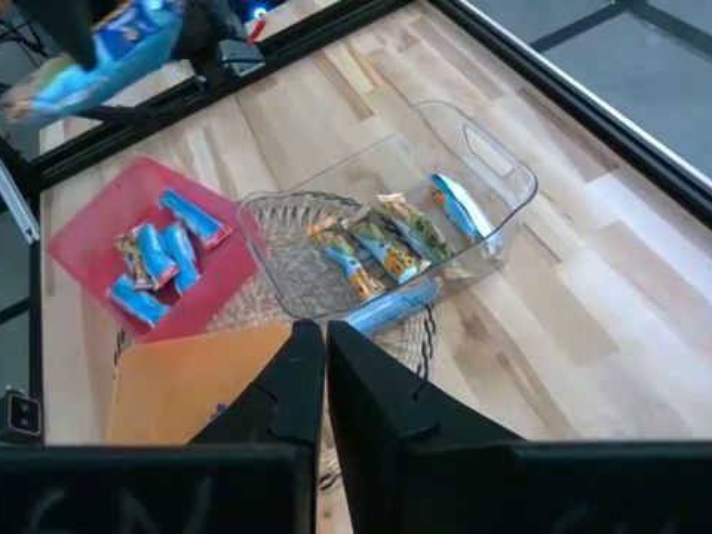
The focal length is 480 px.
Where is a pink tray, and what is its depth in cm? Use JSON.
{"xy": [122, 206], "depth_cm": 68.6}
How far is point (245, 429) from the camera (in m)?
0.06
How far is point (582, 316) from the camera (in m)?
0.45
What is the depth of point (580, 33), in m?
1.81
